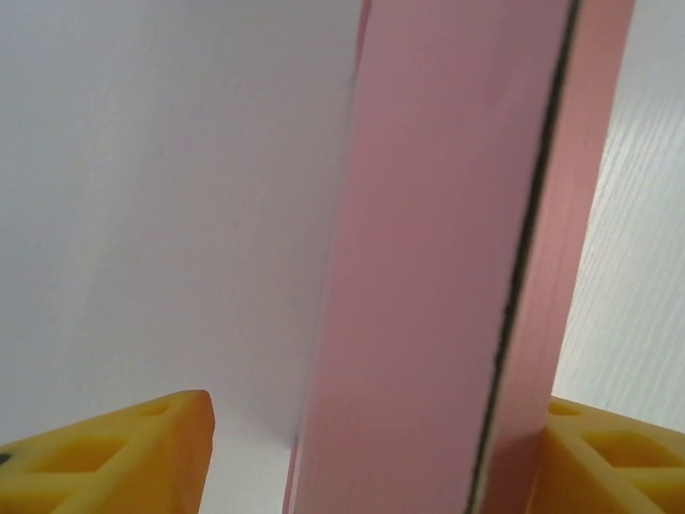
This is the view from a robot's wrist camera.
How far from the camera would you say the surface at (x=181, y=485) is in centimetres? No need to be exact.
8
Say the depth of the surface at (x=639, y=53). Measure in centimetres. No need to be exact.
16
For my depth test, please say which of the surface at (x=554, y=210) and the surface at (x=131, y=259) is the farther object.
surface at (x=131, y=259)
